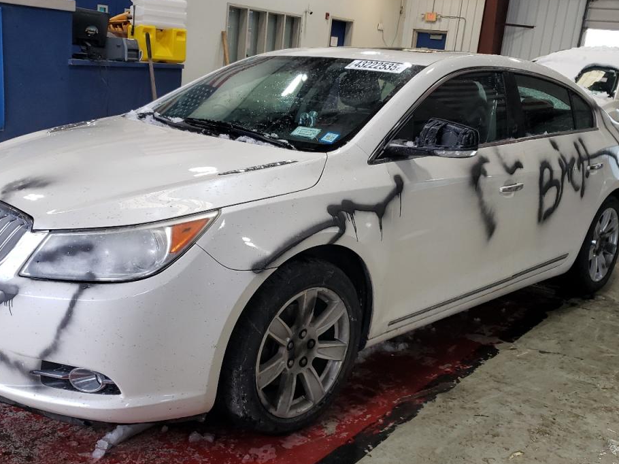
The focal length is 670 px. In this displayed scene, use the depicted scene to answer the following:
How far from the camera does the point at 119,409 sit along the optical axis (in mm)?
1985

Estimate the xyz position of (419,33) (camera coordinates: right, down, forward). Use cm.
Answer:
(312, -564, 1935)

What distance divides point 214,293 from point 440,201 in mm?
1215

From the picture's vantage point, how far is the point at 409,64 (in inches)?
119

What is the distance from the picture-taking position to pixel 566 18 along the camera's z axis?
17405 millimetres

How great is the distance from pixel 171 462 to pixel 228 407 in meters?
0.28

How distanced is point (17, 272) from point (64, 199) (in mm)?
272

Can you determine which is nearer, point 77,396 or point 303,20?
point 77,396

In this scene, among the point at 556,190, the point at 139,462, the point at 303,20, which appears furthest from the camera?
the point at 303,20

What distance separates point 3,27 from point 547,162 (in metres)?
4.53

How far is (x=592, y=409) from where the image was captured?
298 cm

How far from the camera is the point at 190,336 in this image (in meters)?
2.03

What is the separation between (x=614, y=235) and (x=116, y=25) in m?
5.91

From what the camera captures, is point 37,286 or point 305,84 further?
point 305,84

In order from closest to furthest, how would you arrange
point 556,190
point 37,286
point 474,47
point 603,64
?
point 37,286
point 556,190
point 603,64
point 474,47

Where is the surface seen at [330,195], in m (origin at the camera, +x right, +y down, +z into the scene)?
(0.07, -0.13, 2.41)

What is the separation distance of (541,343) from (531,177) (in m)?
0.93

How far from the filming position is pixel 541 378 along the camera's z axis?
325 cm

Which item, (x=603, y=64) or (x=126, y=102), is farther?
(x=603, y=64)

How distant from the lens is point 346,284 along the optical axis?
8.22 ft

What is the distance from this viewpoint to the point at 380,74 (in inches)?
118

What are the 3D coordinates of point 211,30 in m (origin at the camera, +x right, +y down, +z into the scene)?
(-1.93, -3.95, 13.16)

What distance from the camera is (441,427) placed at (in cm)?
270
